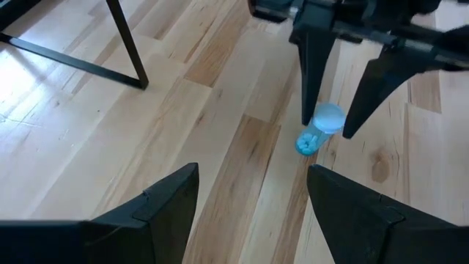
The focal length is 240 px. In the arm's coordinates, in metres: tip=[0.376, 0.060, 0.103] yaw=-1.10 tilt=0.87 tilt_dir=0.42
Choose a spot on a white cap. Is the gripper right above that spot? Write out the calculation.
White cap: pixel (330, 114)
Where the gripper would land: (240, 219)
Error right in the image ≈ 0.068 m
Error up in the image ≈ 0.071 m
Image right, in the arm's axes = (cos(yaw), sin(yaw)) = (cos(-1.10), sin(-1.10)) = (0.454, -0.891)
Image up, in the arm's axes = (-sin(yaw), cos(yaw)) = (0.891, 0.454)
Move = error right × image right + error up × image up = 0.068 × (0.454, -0.891) + 0.071 × (0.891, 0.454) = (0.094, -0.028) m
New position = tip + move = (0.376, 0.060) + (0.094, -0.028) = (0.470, 0.032) m
Distance to move = √(0.094² + (-0.028)²) = 0.098 m
Lined up (within 0.02 m)? 0.098 ≥ 0.02, so no
